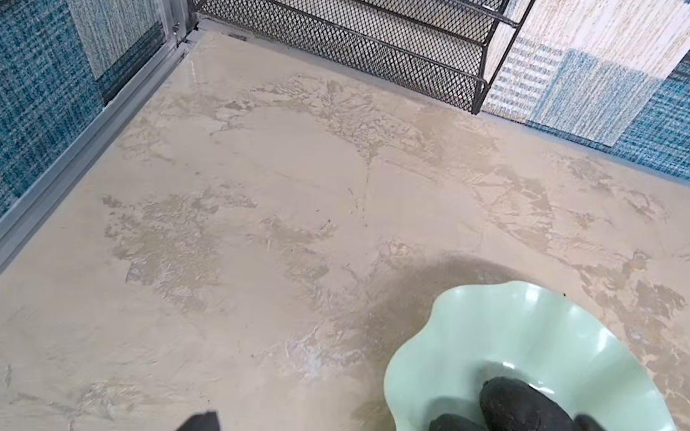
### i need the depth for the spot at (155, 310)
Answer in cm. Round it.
The z-distance from the camera to the spot at (155, 310) is 37 cm.

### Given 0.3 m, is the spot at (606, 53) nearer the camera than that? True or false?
false

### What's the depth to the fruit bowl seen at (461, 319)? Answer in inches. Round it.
The z-distance from the camera to the fruit bowl seen at (461, 319) is 13 in.

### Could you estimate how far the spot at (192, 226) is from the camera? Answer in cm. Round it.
Looking through the camera, the spot at (192, 226) is about 41 cm away.

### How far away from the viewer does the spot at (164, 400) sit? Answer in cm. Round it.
From where the picture was taken, the spot at (164, 400) is about 33 cm away.

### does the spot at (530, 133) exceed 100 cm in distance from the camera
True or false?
false

